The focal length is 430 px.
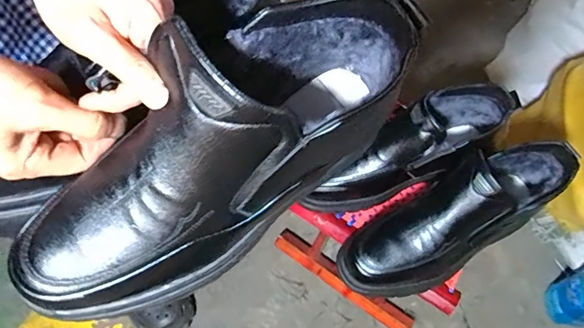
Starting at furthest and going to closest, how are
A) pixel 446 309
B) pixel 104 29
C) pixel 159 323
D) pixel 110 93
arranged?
pixel 159 323 → pixel 446 309 → pixel 110 93 → pixel 104 29

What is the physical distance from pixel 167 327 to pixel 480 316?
60.9 centimetres

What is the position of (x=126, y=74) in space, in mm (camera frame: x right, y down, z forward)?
(-92, -50, 248)

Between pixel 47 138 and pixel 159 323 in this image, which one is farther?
pixel 159 323

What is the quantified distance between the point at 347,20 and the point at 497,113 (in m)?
0.376

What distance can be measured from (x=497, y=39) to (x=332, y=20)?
3.530ft

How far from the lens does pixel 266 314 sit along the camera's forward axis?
865mm

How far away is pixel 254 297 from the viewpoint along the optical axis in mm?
882

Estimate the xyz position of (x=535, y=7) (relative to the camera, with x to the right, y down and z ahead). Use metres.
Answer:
(0.601, -0.387, 1.062)

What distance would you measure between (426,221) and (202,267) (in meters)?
0.306

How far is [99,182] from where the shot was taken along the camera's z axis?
288 millimetres

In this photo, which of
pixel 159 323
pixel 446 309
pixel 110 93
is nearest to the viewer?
pixel 110 93

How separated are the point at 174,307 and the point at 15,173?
23.54 inches

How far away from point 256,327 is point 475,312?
0.441m

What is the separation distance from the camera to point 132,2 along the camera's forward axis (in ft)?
0.799

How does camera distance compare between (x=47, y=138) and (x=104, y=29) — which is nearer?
(x=104, y=29)

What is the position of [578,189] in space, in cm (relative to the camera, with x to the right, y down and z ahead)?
(45.2, 4.0, 66.9)

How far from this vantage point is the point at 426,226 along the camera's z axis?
51.4cm

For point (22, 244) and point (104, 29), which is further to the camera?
point (22, 244)

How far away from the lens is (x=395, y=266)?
514 millimetres

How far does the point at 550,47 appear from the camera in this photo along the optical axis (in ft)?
3.199

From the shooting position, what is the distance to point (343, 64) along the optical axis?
35.1 centimetres

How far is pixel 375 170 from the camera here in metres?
0.571
